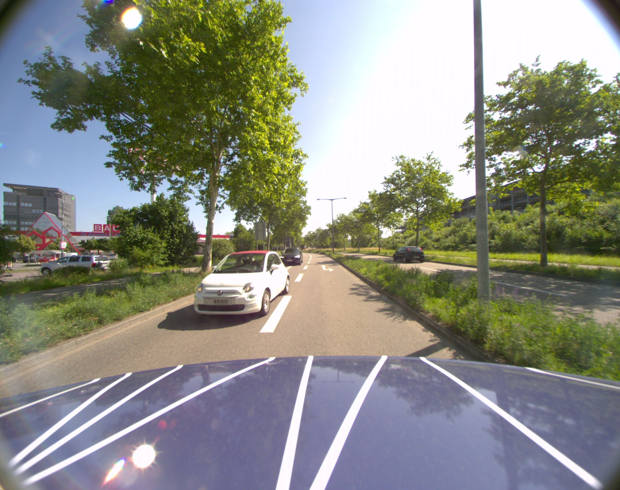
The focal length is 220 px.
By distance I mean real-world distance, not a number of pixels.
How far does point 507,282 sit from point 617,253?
16.7 m

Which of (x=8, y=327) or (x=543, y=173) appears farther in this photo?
(x=543, y=173)

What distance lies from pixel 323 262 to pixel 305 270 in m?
7.39

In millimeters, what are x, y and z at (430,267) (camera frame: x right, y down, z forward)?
(8660, 1435, 15796)

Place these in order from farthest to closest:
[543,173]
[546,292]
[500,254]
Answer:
[500,254], [543,173], [546,292]

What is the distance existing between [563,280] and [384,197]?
18.3 metres

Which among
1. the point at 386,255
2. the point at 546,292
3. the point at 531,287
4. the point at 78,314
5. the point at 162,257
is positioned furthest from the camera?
the point at 386,255

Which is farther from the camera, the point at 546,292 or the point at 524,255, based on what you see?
the point at 524,255

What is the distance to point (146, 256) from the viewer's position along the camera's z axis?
656 inches

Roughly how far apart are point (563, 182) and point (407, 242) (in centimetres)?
4521

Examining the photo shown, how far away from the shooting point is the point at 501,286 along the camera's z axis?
26.6ft

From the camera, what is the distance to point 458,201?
2226cm

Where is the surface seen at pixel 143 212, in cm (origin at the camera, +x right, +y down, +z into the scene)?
(-1475, -303, 1911)

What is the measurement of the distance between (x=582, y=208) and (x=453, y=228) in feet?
110

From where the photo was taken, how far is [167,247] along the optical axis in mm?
19021

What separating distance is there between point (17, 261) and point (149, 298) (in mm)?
8640

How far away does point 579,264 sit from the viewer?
14.2 meters

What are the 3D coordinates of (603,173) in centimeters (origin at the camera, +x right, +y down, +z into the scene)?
(1266, -322, 944)

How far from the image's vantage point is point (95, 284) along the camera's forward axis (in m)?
11.5

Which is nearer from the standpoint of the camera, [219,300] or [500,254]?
[219,300]

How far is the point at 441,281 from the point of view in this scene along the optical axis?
644 centimetres

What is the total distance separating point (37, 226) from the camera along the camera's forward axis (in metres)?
68.4

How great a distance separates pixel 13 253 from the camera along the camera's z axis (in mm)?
9028
